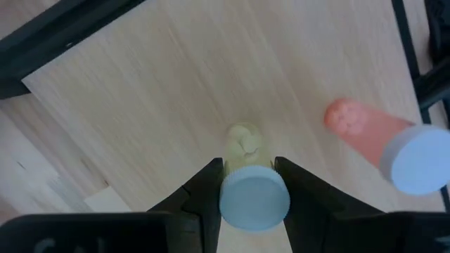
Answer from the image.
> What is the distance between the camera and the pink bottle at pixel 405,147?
about 7.6 cm
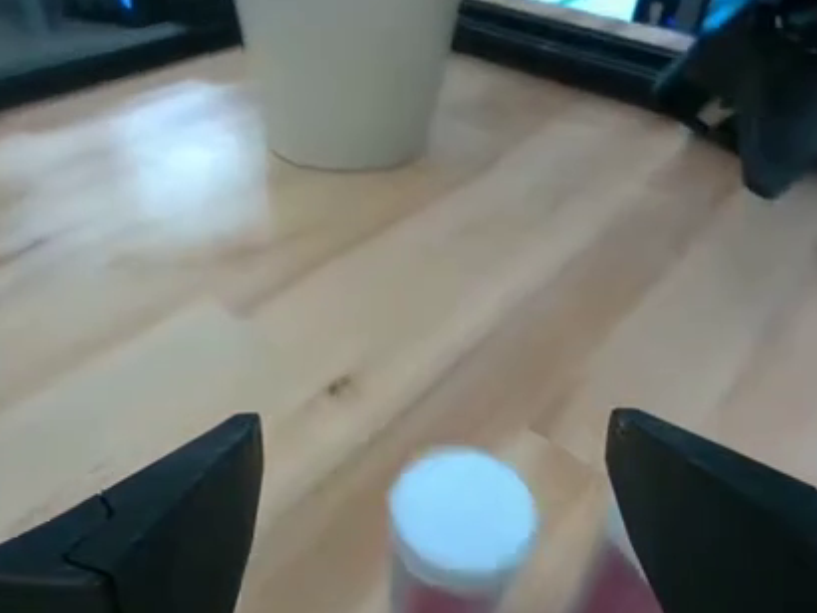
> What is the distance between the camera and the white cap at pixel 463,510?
about 11.9 cm
